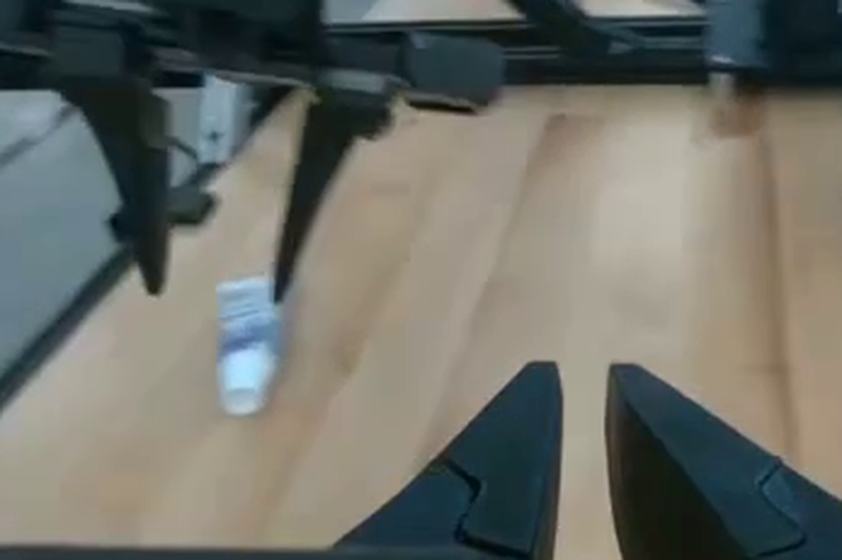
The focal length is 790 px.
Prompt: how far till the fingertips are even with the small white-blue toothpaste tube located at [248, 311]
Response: It's 23.0 cm.

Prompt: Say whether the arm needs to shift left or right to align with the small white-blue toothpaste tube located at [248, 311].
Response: I'd say left.

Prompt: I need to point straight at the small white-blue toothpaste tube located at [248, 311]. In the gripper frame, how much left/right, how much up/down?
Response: The gripper should go 13.4 cm left and 9.3 cm down.

